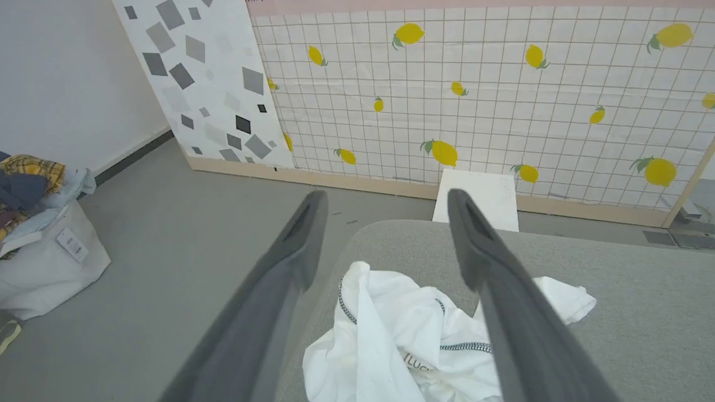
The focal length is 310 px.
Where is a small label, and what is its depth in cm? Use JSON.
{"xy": [68, 241], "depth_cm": 86.9}
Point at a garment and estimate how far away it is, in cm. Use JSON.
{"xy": [399, 360], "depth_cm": 26.8}
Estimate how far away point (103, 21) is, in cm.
128.2
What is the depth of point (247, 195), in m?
1.241
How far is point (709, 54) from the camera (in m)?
0.637
